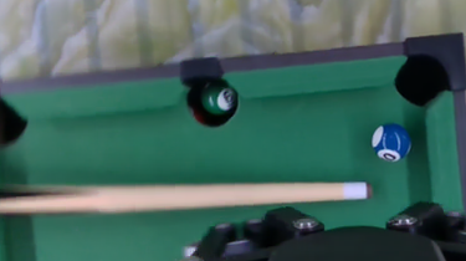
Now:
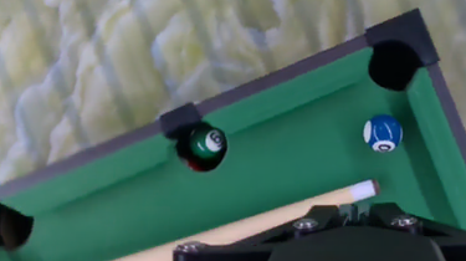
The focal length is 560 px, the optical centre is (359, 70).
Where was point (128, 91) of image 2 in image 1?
[153, 23]
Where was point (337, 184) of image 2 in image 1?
[332, 177]
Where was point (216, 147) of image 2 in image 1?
[226, 106]
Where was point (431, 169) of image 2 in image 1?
[427, 190]
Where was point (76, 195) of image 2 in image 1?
[79, 112]
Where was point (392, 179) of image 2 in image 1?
[385, 188]
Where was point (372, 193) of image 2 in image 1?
[363, 196]
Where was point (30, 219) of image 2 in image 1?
[24, 121]
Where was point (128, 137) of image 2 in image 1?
[146, 71]
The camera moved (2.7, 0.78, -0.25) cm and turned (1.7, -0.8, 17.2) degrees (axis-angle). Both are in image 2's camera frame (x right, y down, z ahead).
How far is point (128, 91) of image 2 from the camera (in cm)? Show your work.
Same point in image 1: (153, 23)
Lens distortion: small
With the camera's turn undone = (153, 23) rotated by (-1.7, 0.8, -17.2) degrees = (160, 101)
Disparity in x = 160 - 128 = 32 px
Pixels from centre = 160 - 359 = -199 px
Depth = (focal length * move right - pixels from centre * move ahead) / disparity = (560 * 2.7 - (-199) * (-0.25)) / 32 = (1512 - 49.75) / 32 = 1462.25 / 32 = 45.7 cm
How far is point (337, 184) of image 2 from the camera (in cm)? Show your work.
Same point in image 1: (332, 177)
Lens distortion: small
With the camera's turn undone = (332, 177) rotated by (-1.7, 0.8, -17.2) degrees = (375, 196)
Disparity in x = 375 - 337 = 38 px
Pixels from centre = 375 - 359 = 16 px
Depth = (focal length * move right - pixels from centre * move ahead) / disparity = (560 * 2.7 - 16 * (-0.25)) / 38 = (1512 - (-4)) / 38 = 1516 / 38 = 39.9 cm
